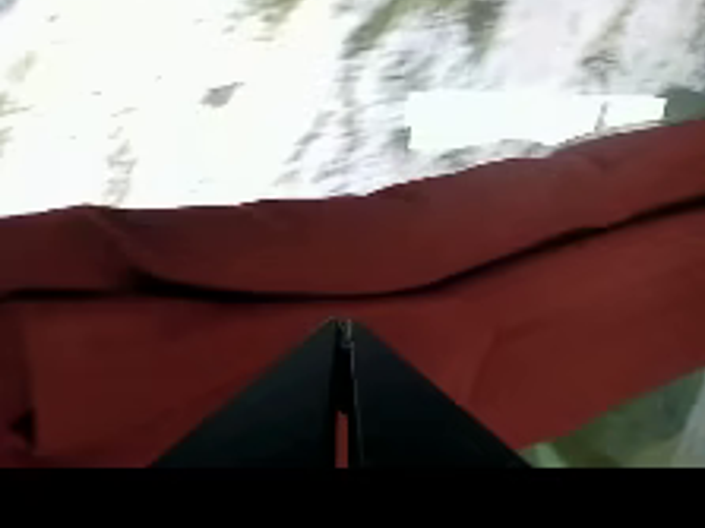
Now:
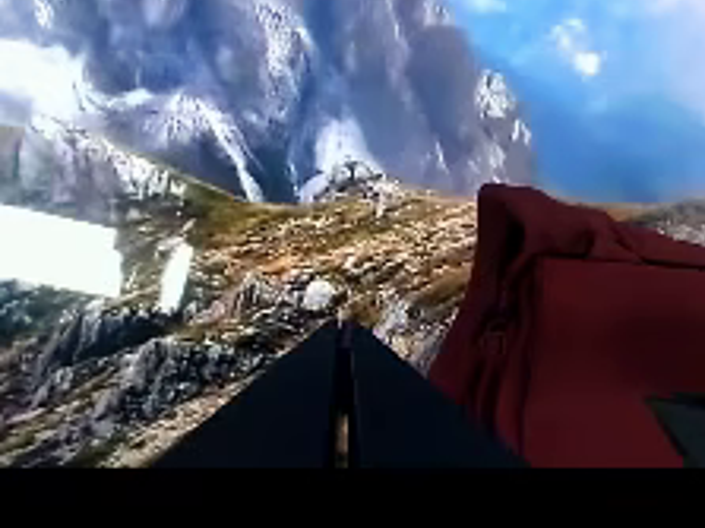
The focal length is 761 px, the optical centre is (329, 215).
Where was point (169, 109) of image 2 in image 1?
out of view
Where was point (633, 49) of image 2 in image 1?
out of view
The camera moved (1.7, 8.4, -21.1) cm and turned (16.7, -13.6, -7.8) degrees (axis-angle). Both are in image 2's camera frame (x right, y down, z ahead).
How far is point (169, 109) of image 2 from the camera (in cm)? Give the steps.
In image 1: out of view, so can't triangulate
Depth by eye ≈ 48.3 cm
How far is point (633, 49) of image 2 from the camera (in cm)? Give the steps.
In image 1: out of view, so can't triangulate
Depth by eye ≈ 54.5 cm
